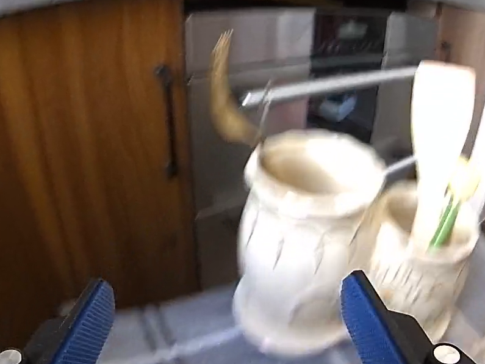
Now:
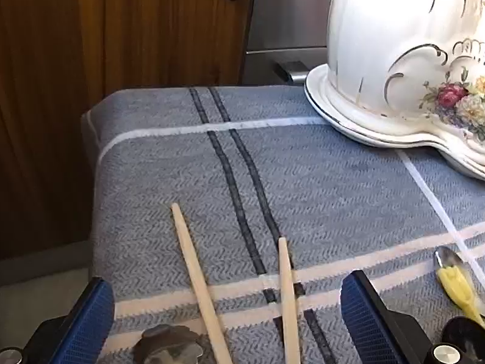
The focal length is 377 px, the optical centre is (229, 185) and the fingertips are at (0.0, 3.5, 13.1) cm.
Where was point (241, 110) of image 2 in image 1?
[183, 332]
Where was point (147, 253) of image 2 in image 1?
out of view
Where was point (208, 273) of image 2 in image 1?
out of view
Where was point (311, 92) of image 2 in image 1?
[238, 308]
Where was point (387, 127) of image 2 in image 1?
[302, 341]
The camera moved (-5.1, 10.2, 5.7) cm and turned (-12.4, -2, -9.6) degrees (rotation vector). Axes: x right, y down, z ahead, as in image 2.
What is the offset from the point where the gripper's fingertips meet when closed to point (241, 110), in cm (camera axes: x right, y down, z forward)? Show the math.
Same point in image 1: (183, 332)
Lens distortion: too large to triangulate
Estimated depth ≈ 25.8 cm
Right of the camera = (x - centre x) × depth / focal length = (241 - 229) × 25.8 / 377 = 0.8 cm
Down from the camera = (y - centre y) × depth / focal length = (110 - 185) × 25.8 / 377 = -5.1 cm
Offset = (right, down, depth) - fingertips = (0.8, -5.1, 25.8) - (0.0, 3.5, 13.1) = (0.8, -8.6, 12.7) cm
Between the fingers? no
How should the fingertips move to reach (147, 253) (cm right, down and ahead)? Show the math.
Same point in image 1: out of view, so can't triangulate
Estimated depth ≈ 17.3 cm
Right of the camera ≈ -3.9 cm
Down from the camera ≈ 3.2 cm
Offset = (right, down, depth) - fingertips = (-3.9, 3.2, 17.3) - (0.0, 3.5, 13.1) = (-3.9, -0.3, 4.2) cm
Between the fingers? no
